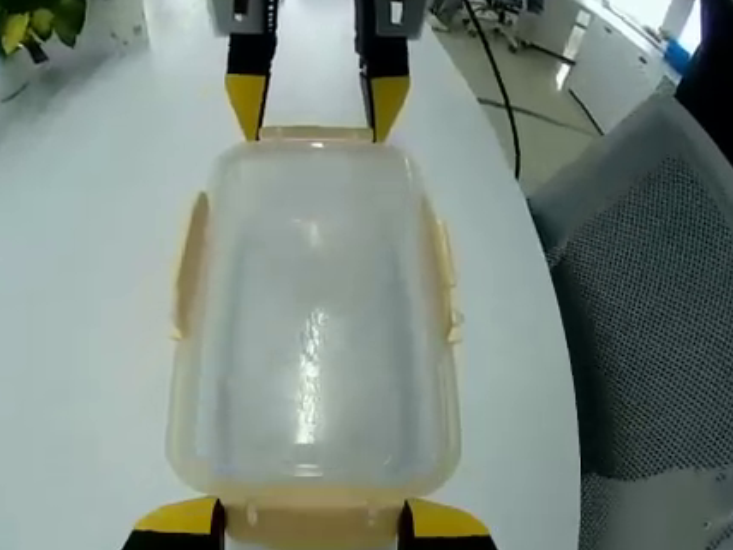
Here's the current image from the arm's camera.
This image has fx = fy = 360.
1. How far does pixel [507, 408] lie from the point of view of this shot? (Unit: cm) Answer in a sentence.
From the viewpoint of this photo, pixel [507, 408] is 20.2 cm away.
2. Guess how far pixel [399, 295] is from the lens. (Unit: cm) Answer in a sentence.
Seen from the camera, pixel [399, 295] lies at a depth of 19.6 cm.
3. Tell me the distance between the camera and pixel [86, 442]. (Unit: cm) Answer in a sentence.
The distance from the camera to pixel [86, 442] comes out to 15.3 cm.
4. Compared with pixel [382, 514], is pixel [36, 134] closer to the camera?
no
